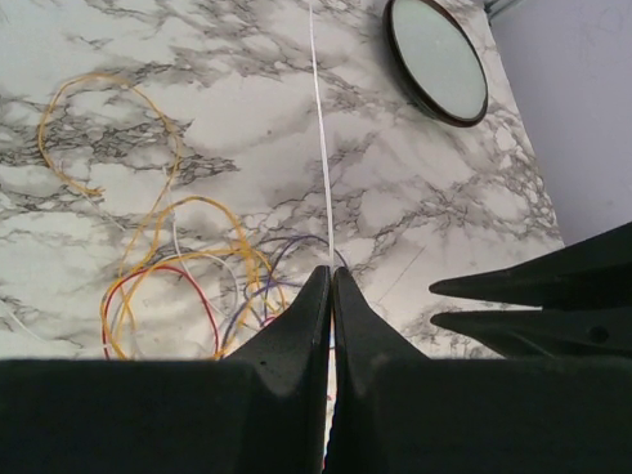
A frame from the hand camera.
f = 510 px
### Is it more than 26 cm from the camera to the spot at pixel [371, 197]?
yes

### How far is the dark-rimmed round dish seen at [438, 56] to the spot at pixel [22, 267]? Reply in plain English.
From the dark-rimmed round dish seen at [438, 56] to the spot at pixel [22, 267] it is 55.6 cm.

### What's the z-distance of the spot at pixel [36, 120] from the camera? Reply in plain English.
The spot at pixel [36, 120] sits 35.7 cm from the camera.

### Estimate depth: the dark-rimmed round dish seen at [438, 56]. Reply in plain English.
Looking through the camera, the dark-rimmed round dish seen at [438, 56] is about 66.7 cm away.

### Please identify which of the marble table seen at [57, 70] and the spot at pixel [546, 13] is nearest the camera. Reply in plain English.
Comparing how far the marble table seen at [57, 70] and the spot at pixel [546, 13] are from the camera, the nearer is the marble table seen at [57, 70].

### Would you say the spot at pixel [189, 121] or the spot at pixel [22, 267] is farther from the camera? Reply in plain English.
Ranking the spot at pixel [189, 121] and the spot at pixel [22, 267] by depth, the farther comes out as the spot at pixel [189, 121].

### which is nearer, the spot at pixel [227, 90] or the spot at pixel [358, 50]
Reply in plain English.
Of the spot at pixel [358, 50] and the spot at pixel [227, 90], the one nearer the lens is the spot at pixel [227, 90].

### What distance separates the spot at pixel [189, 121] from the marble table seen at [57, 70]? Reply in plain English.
distance from the spot at pixel [189, 121] to the marble table seen at [57, 70] is roughly 10.5 cm

